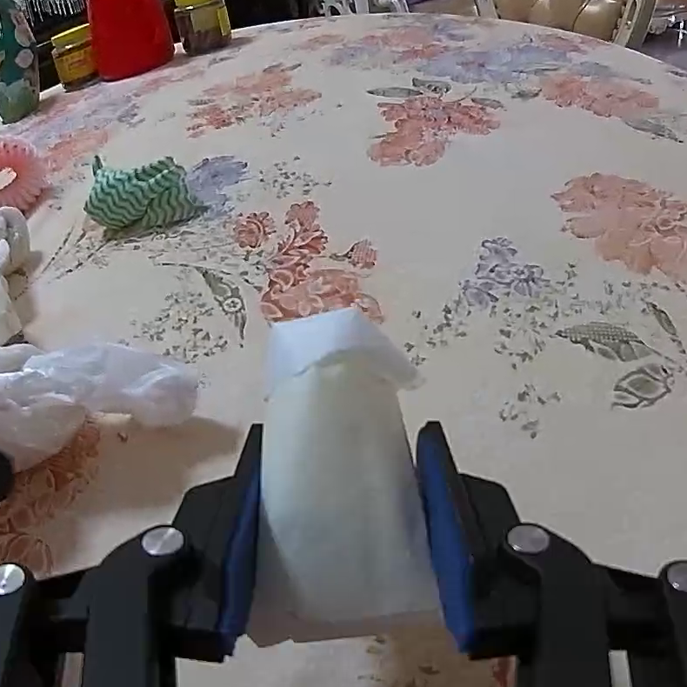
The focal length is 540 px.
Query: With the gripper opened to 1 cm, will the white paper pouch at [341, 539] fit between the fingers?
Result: no
